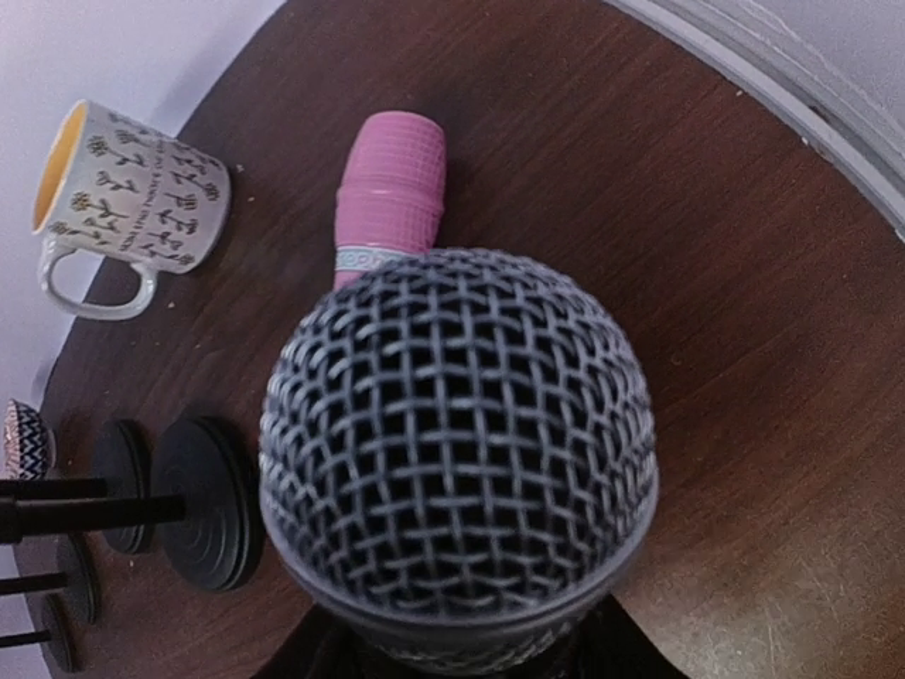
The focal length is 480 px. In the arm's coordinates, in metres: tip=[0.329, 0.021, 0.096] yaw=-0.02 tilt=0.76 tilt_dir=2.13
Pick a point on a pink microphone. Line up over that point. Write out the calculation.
Pink microphone: at (393, 177)
Spot straight below the gripper: (573, 520)
Offset right in the picture ≈ -0.052 m
Offset up in the picture ≈ 0.132 m
Picture right, in the arm's axes = (cos(yaw), sin(yaw)) = (cos(-0.02), sin(-0.02)) = (1.000, -0.020)
Picture up, in the arm's axes = (-sin(yaw), cos(yaw)) = (0.020, 1.000)
Move = offset right * picture right + offset up * picture up = -0.052 * (1.000, -0.020) + 0.132 * (0.020, 1.000) = (-0.049, 0.133) m
Target = tip + move = (0.329, 0.021) + (-0.049, 0.133) = (0.280, 0.154) m
Length of the move = sqrt((-0.049)^2 + 0.133^2) = 0.142 m
Lined up before the move (within 0.02 m)? 0.142 >= 0.02, so no
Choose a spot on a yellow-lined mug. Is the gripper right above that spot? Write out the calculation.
Yellow-lined mug: at (127, 194)
Spot straight below the gripper: (573, 520)
Offset right in the picture ≈ -0.209 m
Offset up in the picture ≈ 0.160 m
Picture right, in the arm's axes = (cos(yaw), sin(yaw)) = (cos(-0.02), sin(-0.02)) = (1.000, -0.020)
Picture up, in the arm's axes = (-sin(yaw), cos(yaw)) = (0.020, 1.000)
Move = offset right * picture right + offset up * picture up = -0.209 * (1.000, -0.020) + 0.160 * (0.020, 1.000) = (-0.206, 0.164) m
Target = tip + move = (0.329, 0.021) + (-0.206, 0.164) = (0.123, 0.185) m
Length of the move = sqrt((-0.206)^2 + 0.164^2) = 0.263 m
Lined up (within 0.02 m)? 0.263 >= 0.02, so no
